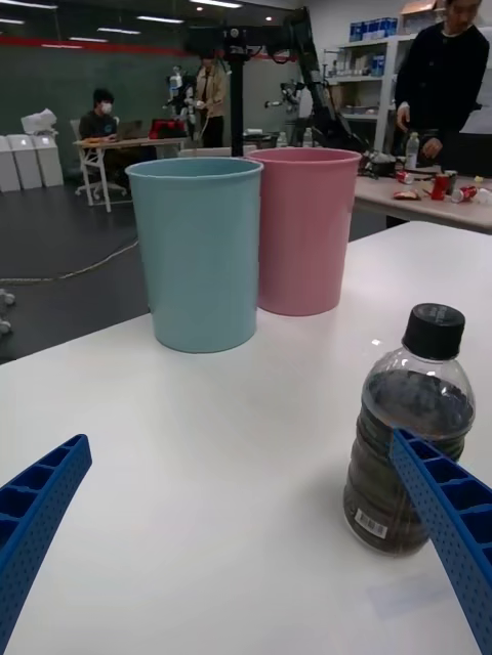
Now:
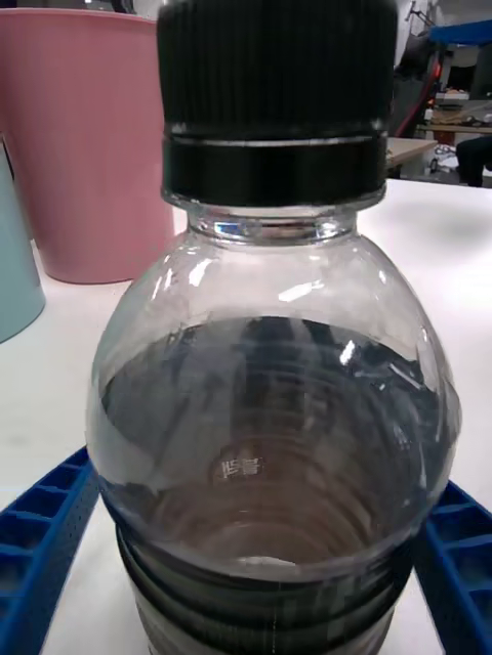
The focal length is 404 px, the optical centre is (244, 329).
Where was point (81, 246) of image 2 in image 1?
[284, 290]
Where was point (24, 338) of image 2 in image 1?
[249, 345]
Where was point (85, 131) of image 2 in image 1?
[305, 225]
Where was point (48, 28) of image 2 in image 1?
[299, 171]
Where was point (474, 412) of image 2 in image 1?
out of view
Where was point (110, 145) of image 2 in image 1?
[317, 233]
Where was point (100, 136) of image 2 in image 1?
[313, 228]
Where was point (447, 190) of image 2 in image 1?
out of view
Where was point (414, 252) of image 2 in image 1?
out of view
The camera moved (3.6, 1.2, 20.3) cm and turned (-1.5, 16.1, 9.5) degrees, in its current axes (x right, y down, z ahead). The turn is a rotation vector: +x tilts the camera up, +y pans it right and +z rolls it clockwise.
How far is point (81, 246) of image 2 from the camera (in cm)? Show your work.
Same point in image 1: (284, 290)
Lens distortion: small
Without the rotation = (284, 290) rotated by (1.5, -16.1, -9.5) degrees = (162, 282)
Disparity in x = 162 - 81 = 81 px
Pixels from centre = 162 - 244 = -82 px
Depth = (focal length * move right - pixels from centre * move ahead) / disparity = (404 * 3.6 - (-82) * 20.3) / 81 = (1454.4 - (-1664.6)) / 81 = 3119 / 81 = 38.5 cm
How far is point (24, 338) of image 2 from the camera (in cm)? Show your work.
Same point in image 1: (249, 345)
Lens distortion: small
Without the rotation = (249, 345) rotated by (1.5, -16.1, -9.5) degrees = (135, 343)
Disparity in x = 135 - 24 = 111 px
Pixels from centre = 135 - 244 = -109 px
Depth = (focal length * move right - pixels from centre * move ahead) / disparity = (404 * 3.6 - (-109) * 20.3) / 111 = (1454.4 - (-2212.7)) / 111 = 3667.1 / 111 = 33.0 cm
